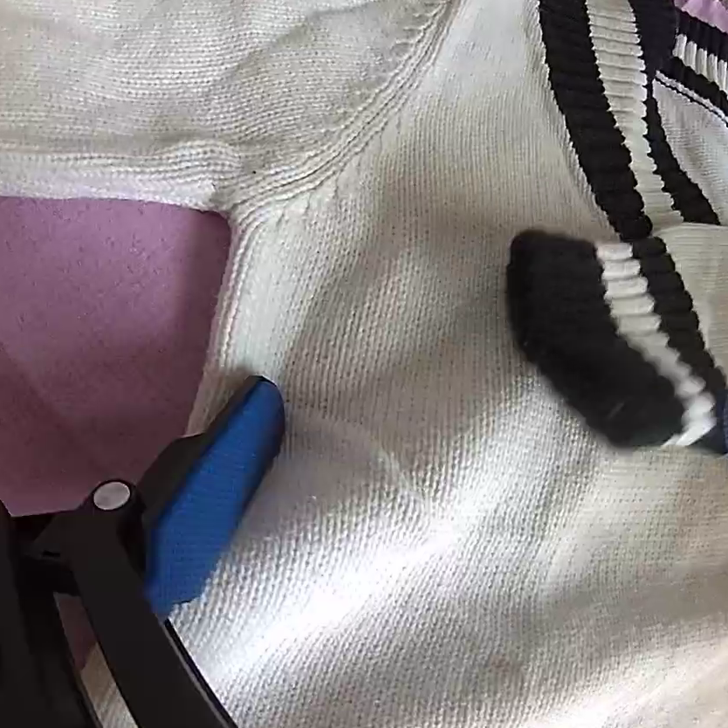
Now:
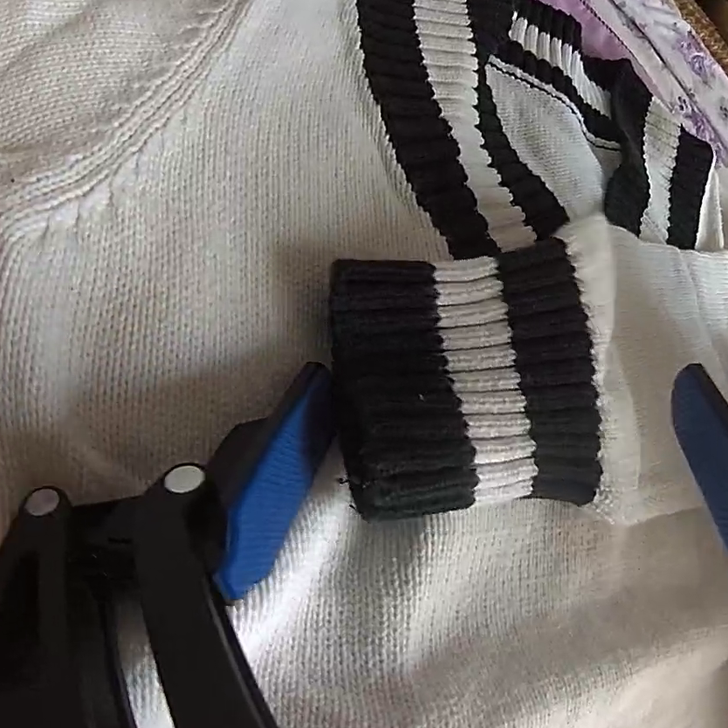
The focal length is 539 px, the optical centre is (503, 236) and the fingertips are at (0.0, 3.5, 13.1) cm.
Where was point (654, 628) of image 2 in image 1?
out of view
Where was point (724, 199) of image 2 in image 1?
out of view
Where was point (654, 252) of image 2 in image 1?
out of view
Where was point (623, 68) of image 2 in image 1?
out of view
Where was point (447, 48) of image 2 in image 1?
[620, 64]
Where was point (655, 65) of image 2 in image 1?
out of view
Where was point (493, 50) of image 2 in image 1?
[659, 66]
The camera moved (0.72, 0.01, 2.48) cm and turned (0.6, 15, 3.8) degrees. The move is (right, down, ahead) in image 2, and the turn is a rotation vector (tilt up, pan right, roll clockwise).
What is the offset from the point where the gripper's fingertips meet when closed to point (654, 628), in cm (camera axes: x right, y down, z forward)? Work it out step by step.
In image 1: out of view, so can't triangulate
Estimated depth ≈ 12.9 cm
Right of the camera ≈ 4.6 cm
Down from the camera ≈ 12.1 cm
Offset = (right, down, depth) − fingertips = (4.6, 12.1, 12.9) − (0.0, 3.5, 13.1) = (4.6, 8.6, -0.2) cm
Between the fingers? no
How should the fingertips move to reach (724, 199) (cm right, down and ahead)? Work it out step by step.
In image 1: out of view, so can't triangulate
Estimated depth ≈ 34.2 cm
Right of the camera ≈ 14.9 cm
Down from the camera ≈ -2.5 cm
Offset = (right, down, depth) − fingertips = (14.9, -2.5, 34.2) − (0.0, 3.5, 13.1) = (14.9, -6.0, 21.1) cm
Between the fingers? no
